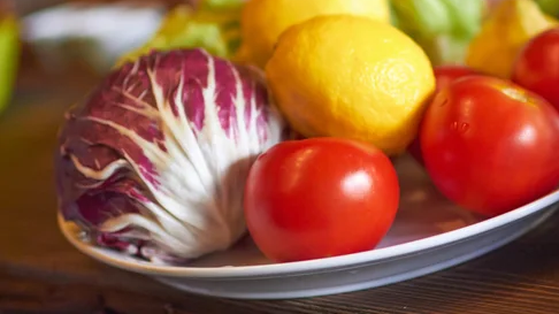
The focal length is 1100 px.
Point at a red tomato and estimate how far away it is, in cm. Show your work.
Location: (320, 199)
Edge pixels: (245, 211), (399, 186)
Apparent size = sqrt((399 - 245)^2 + (211 - 186)^2) = 156 px
Real size: about 7.3 cm
Depth = focal length * real size / apparent size = 1100 * 7.3 / 156 = 51.5 cm
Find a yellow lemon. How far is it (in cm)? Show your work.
Location: (351, 81)
Edge pixels: (270, 58), (427, 101)
Apparent size = sqrt((427 - 270)^2 + (101 - 58)^2) = 163 px
Real size: about 8.2 cm
Depth = focal length * real size / apparent size = 1100 * 8.2 / 163 = 55.3 cm
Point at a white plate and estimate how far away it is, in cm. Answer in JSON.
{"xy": [390, 259], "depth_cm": 51.7}
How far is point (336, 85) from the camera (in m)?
0.55
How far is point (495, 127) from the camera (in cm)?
53.3
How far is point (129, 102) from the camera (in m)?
0.56
